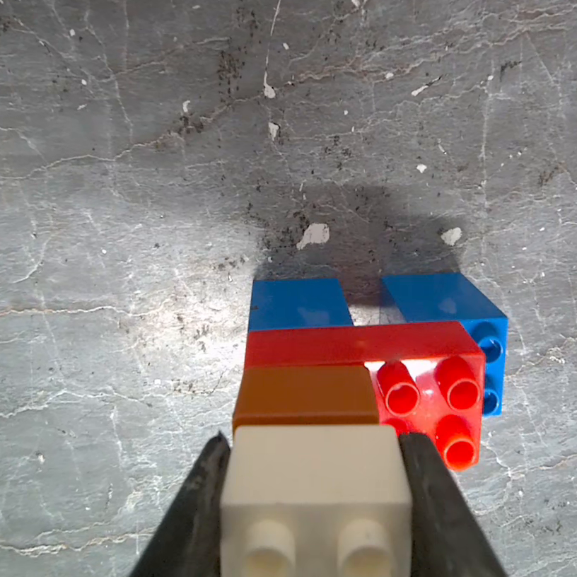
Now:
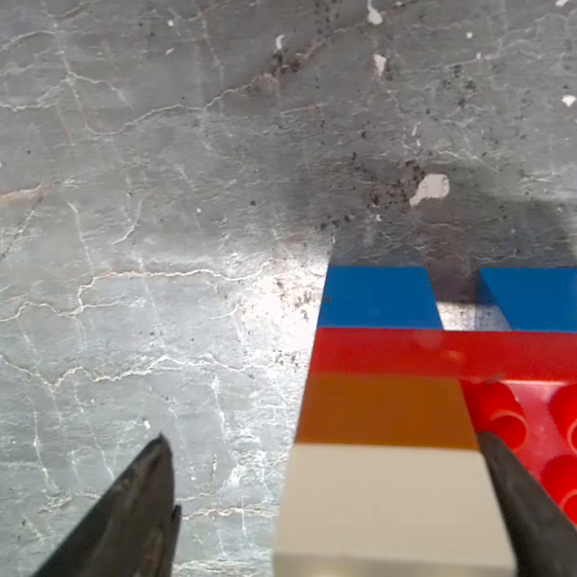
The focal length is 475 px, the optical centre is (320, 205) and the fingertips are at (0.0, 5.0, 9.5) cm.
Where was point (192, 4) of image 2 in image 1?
[106, 67]
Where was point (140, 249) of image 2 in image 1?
[42, 288]
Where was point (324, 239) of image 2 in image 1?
[221, 278]
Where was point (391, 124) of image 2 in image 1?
[281, 180]
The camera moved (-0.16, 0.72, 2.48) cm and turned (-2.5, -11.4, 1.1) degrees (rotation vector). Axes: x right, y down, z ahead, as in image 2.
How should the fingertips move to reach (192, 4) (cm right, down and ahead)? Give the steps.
In image 1: (106, 67)
Lens distortion: small
Without the rotation = (106, 67) rotated by (2.5, 11.4, -1.1) degrees = (207, 57)
Disparity in y = 57 - 4 = 53 px
Pixels from centre = 57 - 205 = -148 px
Depth = (focal length * move down - pixels from centre * move ahead) / disparity = (475 * 0.72 - (-148) * 2.48) / 53 = (342 - (-367.04)) / 53 = 709.04 / 53 = 13.4 cm
Right of the camera ~ -3.6 cm
Down from the camera ~ -5.3 cm
Offset = (right, down, depth) - fingertips = (-3.6, -5.3, 13.4) - (0.0, 5.0, 9.5) = (-3.6, -10.3, 3.9) cm
Between the fingers? no
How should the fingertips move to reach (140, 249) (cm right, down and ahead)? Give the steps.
In image 1: (42, 288)
Lens distortion: small
Without the rotation = (42, 288) rotated by (2.5, 11.4, -1.1) degrees = (160, 264)
Disparity in x = 160 - 140 = 20 px
Pixels from centre = 160 - 320 = -160 px
Depth = (focal length * move right - pixels from centre * move ahead) / disparity = (475 * (-0.16) - (-160) * 2.48) / 20 = (-76 - (-396.8)) / 20 = 320.8 / 20 = 16.0 cm
Right of the camera = (x - centre x) * depth / focal length = (140 - 320) * 16.0 / 475 = -6.1 cm
Down from the camera = (y - centre y) * depth / focal length = (249 - 205) * 16.0 / 475 = 1.5 cm
Offset = (right, down, depth) - fingertips = (-6.1, 1.5, 16.0) - (0.0, 5.0, 9.5) = (-6.1, -3.5, 6.5) cm
Between the fingers? no
